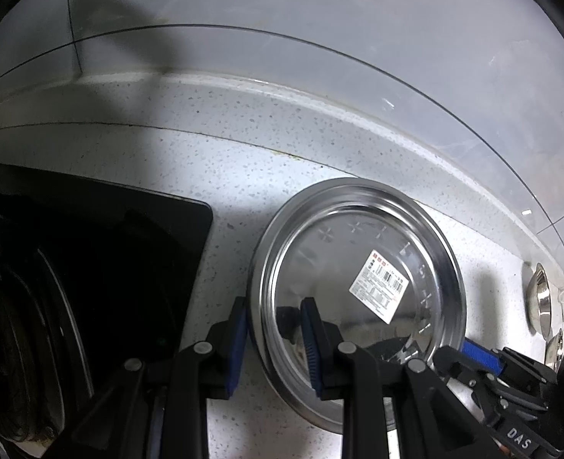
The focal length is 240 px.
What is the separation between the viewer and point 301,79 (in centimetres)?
12.0

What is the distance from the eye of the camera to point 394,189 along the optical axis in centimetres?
16.3

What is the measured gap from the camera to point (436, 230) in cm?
15.9

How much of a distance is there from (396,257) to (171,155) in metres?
0.176

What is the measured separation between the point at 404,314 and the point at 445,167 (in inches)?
4.51

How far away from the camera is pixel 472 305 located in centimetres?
15.5

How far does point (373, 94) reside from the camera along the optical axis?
4.64 inches

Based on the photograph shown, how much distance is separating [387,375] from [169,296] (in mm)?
108

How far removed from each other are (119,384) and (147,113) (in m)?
0.168

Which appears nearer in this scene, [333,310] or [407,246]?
[333,310]

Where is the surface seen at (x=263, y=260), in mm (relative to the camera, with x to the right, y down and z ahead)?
(-10, 16, 122)

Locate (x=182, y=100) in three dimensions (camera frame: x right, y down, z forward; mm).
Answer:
(-65, -87, 129)

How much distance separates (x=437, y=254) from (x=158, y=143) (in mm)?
231

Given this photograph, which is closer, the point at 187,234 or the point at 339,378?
the point at 339,378

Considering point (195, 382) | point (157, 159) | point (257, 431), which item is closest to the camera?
point (195, 382)

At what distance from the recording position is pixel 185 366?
6.5cm

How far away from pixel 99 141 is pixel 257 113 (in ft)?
0.432

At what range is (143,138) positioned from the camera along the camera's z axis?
0.483 feet

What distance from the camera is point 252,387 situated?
10.3cm

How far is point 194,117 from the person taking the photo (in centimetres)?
14.1

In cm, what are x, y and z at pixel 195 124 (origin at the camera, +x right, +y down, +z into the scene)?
(-6.0, -7.5, 14.7)

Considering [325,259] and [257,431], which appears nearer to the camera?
[257,431]

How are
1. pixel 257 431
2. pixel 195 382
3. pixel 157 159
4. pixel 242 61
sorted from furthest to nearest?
pixel 157 159 > pixel 242 61 > pixel 257 431 > pixel 195 382
